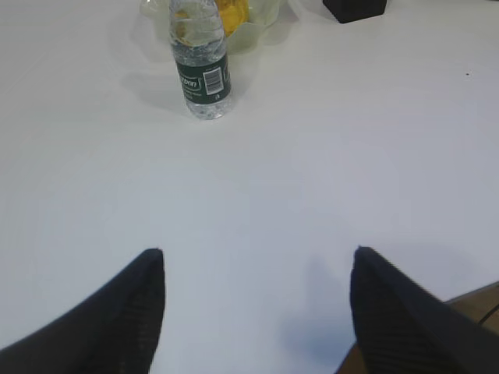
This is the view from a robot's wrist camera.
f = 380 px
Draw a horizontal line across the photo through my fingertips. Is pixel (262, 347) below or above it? Below.
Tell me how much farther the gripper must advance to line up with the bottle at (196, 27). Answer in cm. About 30.8 cm.
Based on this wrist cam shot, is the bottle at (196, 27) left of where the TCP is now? Yes.
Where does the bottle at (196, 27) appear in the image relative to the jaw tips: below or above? Above.
